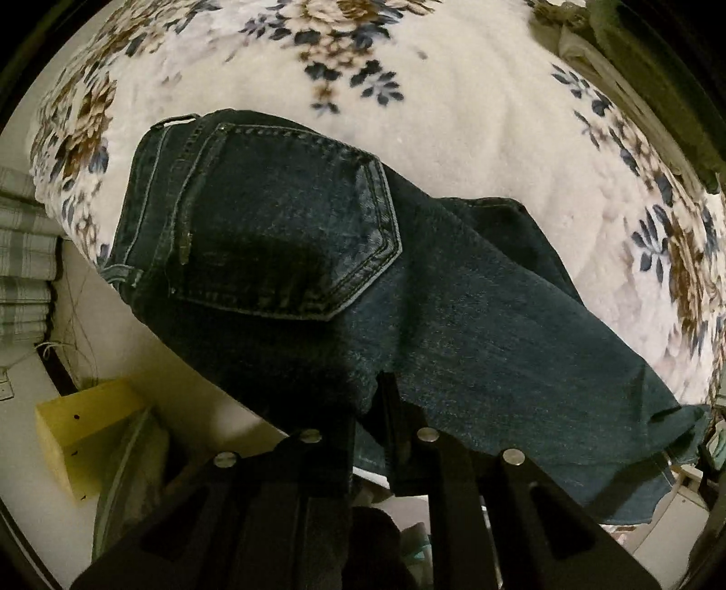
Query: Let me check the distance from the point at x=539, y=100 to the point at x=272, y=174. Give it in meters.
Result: Just about 0.332 meters.
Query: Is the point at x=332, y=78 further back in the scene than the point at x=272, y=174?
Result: Yes
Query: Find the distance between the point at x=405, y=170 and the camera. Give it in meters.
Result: 0.213 meters or so.
